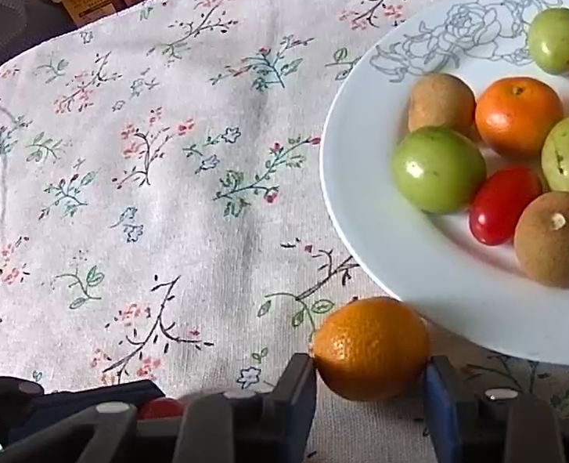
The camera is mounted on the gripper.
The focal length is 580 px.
does the surface at (x=459, y=146) exceed 400 mm in distance from the camera
[A] Yes [B] No
B
does the surface at (x=85, y=264) exceed 500 mm in distance from the camera
[A] No [B] Yes
A
does the surface at (x=222, y=153) exceed 360 mm in distance from the camera
[A] Yes [B] No
B
